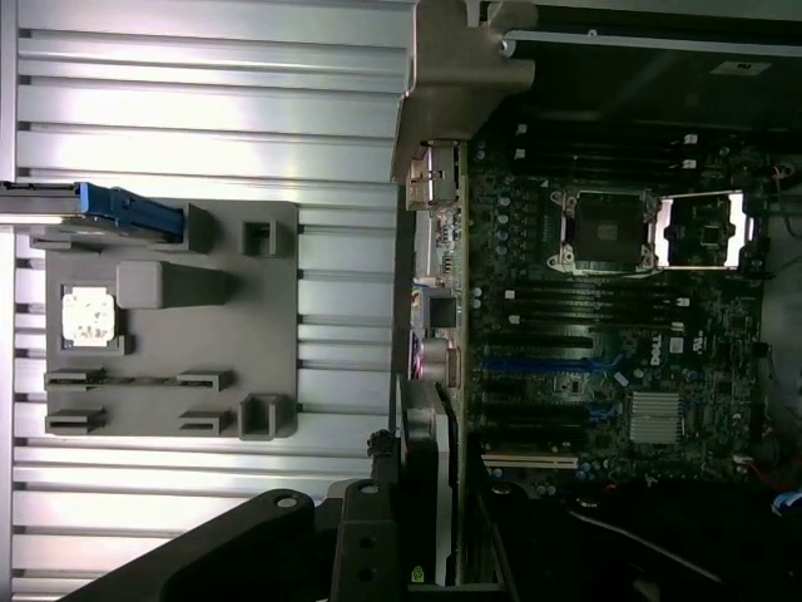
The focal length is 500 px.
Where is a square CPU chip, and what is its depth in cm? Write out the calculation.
Position in the image: (608, 220)
Edge pixels: (574, 226), (644, 231)
Size in pixels = sqrt((644 - 574)**2 + (231 - 226)**2) = 70 px
Physical size ~ 6.1 cm
Depth = focal length * physical size / size in pixels = 500 * 6.1 / 70 = 43.6 cm
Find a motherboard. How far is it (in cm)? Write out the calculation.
Position in the image: (617, 250)
Edge pixels: (613, 132), (615, 482)
Size in pixels = sqrt((615 - 613)**2 + (482 - 132)**2) = 350 px
Physical size ~ 30.3 cm
Depth = focal length * physical size / size in pixels = 500 * 30.3 / 350 = 43.3 cm
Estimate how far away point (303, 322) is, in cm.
44.1
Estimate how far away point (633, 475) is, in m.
0.431
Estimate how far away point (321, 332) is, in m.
0.441
